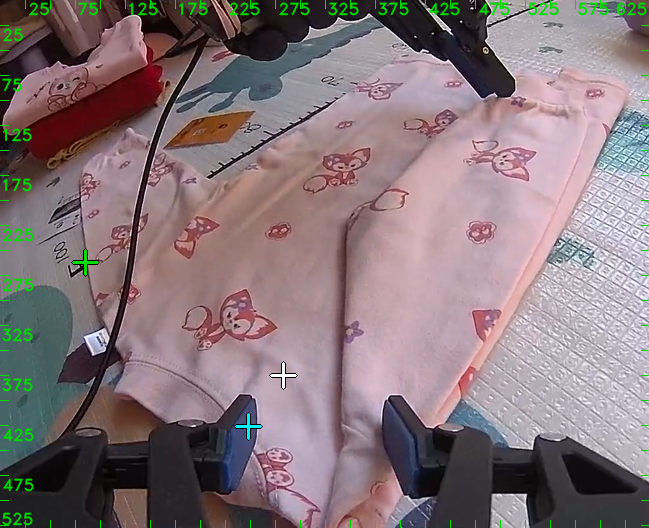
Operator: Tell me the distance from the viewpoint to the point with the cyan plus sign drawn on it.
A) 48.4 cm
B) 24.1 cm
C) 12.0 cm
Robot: C
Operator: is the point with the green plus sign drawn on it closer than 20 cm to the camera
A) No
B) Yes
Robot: A
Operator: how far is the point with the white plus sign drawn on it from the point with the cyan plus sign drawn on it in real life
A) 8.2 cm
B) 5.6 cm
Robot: A
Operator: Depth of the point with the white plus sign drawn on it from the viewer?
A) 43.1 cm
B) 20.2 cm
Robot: B
